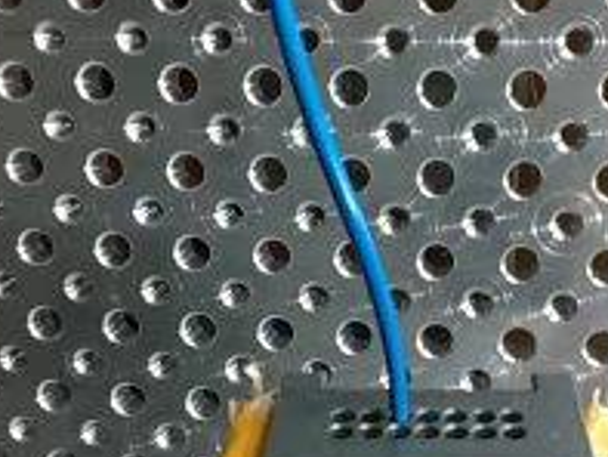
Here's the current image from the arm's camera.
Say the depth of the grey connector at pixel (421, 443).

~11.3 cm

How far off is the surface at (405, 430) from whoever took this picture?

~11.5 cm

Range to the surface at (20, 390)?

~25.3 cm

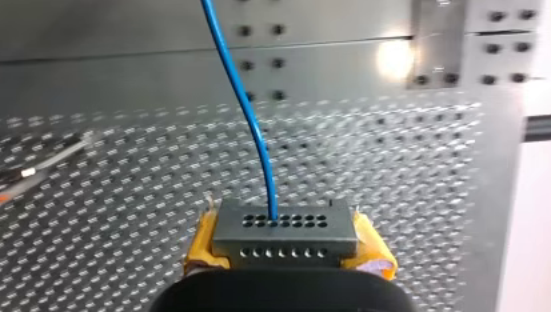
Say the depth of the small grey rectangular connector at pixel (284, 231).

~11.8 cm

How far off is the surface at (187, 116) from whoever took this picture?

~40.0 cm

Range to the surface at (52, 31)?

~37.4 cm

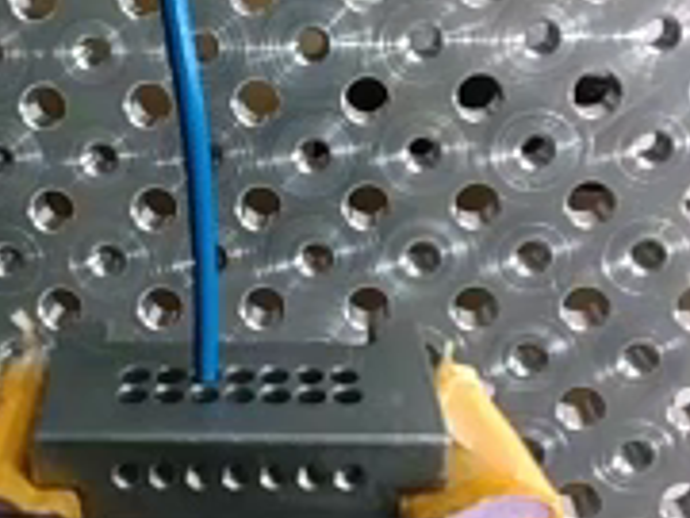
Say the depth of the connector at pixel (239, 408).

~11.7 cm

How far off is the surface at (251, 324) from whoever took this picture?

~22.4 cm

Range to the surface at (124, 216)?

~21.7 cm

